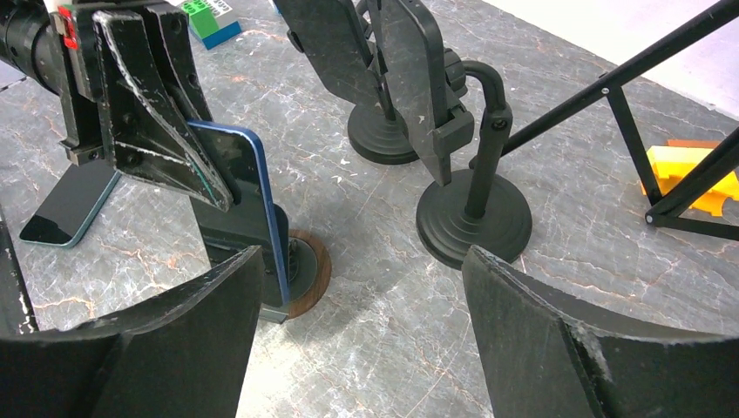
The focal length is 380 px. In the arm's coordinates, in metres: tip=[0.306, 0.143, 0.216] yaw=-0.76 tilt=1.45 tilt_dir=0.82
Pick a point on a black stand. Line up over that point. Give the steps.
Black stand: at (485, 222)
Going straight down, the gripper lands at: (385, 357)
Offset right in the image ≈ 0.100 m
Offset up in the image ≈ 0.117 m
Image right, in the arm's axes = (cos(yaw), sin(yaw)) = (cos(-0.76), sin(-0.76)) = (0.725, -0.689)
Image up, in the arm's axes = (-sin(yaw), cos(yaw)) = (0.689, 0.725)
Move = offset right · image right + offset up · image up = 0.100 · (0.725, -0.689) + 0.117 · (0.689, 0.725) = (0.153, 0.016) m
Target = tip + move = (0.306, 0.143) + (0.153, 0.016) = (0.459, 0.159) m
Distance to move = √(0.153² + 0.016²) = 0.154 m
Lined up before the move (within 0.02 m)? 0.154 ≥ 0.02, so no
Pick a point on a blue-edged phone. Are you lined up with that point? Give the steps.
Blue-edged phone: at (57, 225)
Going straight down, the gripper lands at: (385, 357)
Offset right in the image ≈ -0.369 m
Offset up in the image ≈ 0.147 m
Image right, in the arm's axes = (cos(yaw), sin(yaw)) = (cos(-0.76), sin(-0.76)) = (0.725, -0.689)
Image up, in the arm's axes = (-sin(yaw), cos(yaw)) = (0.689, 0.725)
Move = offset right · image right + offset up · image up = -0.369 · (0.725, -0.689) + 0.147 · (0.689, 0.725) = (-0.166, 0.361) m
Target = tip + move = (0.306, 0.143) + (-0.166, 0.361) = (0.140, 0.504) m
Distance to move = √((-0.166)² + 0.361²) = 0.397 m
Lined up (within 0.02 m)? 0.397 ≥ 0.02, so no
